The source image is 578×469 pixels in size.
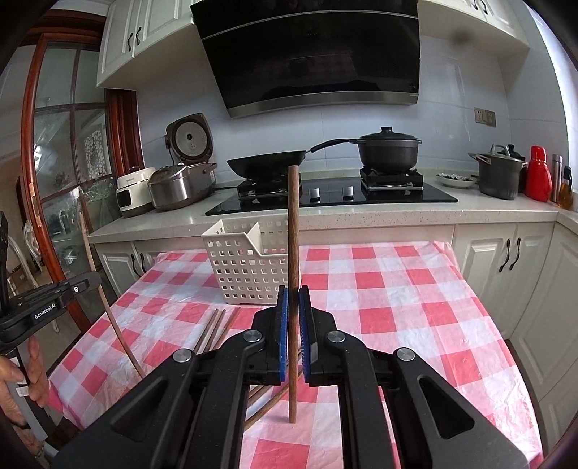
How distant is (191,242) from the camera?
2.197 ft

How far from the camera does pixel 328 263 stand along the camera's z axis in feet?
1.672

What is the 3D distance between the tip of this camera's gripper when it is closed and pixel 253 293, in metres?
0.273

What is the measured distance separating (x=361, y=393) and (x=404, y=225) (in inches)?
21.85

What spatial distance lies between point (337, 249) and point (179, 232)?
47.9 cm

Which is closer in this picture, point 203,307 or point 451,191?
point 203,307

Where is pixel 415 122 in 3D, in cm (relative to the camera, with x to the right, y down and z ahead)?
(63.7, -58.8, 88.9)

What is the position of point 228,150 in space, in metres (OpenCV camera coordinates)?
(-0.336, -0.480, 1.116)

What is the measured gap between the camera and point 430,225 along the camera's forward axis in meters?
0.517

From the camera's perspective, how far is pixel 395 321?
312 millimetres

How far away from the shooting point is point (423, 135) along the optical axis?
2.979ft

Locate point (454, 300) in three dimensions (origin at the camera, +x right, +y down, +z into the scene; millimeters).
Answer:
(300, 112, 315)

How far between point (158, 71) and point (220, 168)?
0.784 m

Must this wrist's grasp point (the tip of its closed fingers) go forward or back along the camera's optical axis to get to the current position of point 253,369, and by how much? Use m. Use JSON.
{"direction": "back", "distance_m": 0.067}

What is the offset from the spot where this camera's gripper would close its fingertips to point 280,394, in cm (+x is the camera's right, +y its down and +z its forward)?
(-1.3, 15.3, 9.3)

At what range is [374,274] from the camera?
440mm

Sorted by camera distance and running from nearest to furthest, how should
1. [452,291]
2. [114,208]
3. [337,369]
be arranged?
[337,369], [452,291], [114,208]

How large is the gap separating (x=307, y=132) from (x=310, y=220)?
662mm

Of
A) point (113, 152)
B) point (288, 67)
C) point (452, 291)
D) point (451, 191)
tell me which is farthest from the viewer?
point (113, 152)

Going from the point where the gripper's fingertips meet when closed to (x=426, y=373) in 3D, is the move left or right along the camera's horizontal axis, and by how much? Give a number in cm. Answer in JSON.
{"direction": "right", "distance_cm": 4.0}

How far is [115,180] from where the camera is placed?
1.123 meters

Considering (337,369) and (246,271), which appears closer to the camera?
(337,369)

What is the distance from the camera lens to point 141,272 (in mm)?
789

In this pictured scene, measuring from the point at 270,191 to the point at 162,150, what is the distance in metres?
0.919

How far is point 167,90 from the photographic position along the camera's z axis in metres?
0.994

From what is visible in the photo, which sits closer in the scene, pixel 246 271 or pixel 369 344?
pixel 369 344

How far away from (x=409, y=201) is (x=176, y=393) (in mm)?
654
